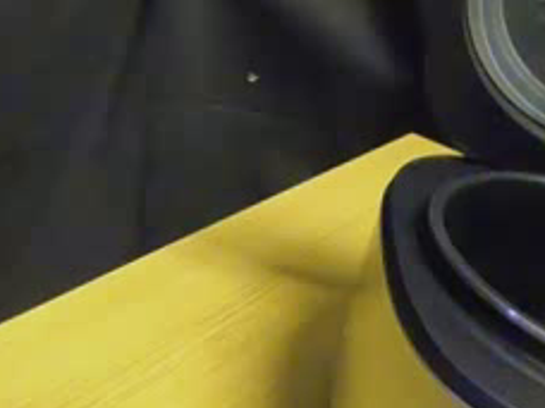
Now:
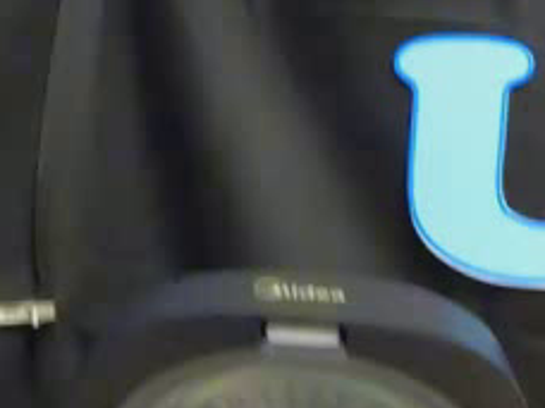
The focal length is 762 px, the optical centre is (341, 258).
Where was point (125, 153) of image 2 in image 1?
out of view
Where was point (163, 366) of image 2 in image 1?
out of view
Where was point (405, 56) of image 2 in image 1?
out of view
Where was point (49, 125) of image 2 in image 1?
out of view
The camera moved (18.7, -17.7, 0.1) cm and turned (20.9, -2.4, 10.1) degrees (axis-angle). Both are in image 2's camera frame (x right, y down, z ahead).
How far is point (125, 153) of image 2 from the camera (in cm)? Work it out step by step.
In image 1: out of view, so can't triangulate
Depth by eye ≈ 101.7 cm
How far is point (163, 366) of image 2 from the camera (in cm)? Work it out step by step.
In image 1: out of view, so can't triangulate
Depth by eye ≈ 33.9 cm
